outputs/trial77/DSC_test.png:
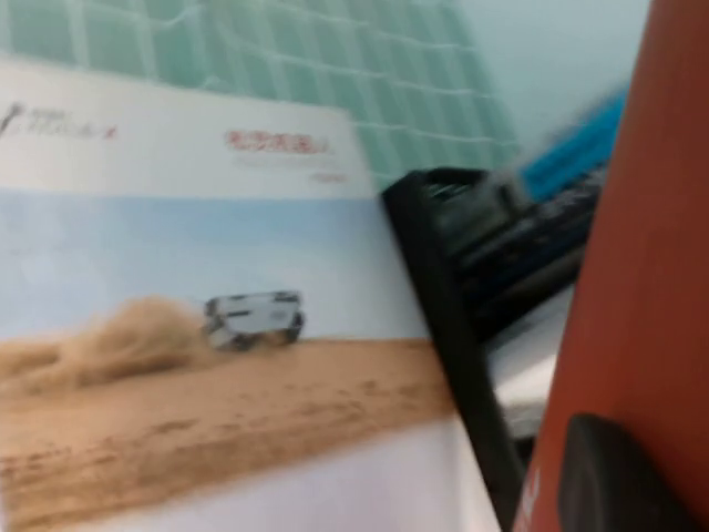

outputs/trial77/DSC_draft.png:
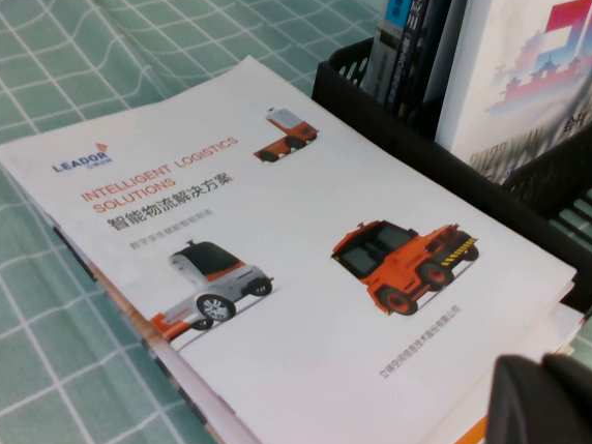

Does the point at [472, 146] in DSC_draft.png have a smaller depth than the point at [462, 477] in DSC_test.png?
No.
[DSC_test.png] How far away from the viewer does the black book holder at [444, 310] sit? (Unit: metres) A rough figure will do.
0.36 meters.
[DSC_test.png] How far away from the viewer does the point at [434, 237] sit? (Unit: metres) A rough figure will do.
0.38 meters.
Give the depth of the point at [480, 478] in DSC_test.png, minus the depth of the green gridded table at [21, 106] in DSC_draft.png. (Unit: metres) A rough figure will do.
-0.21 meters.
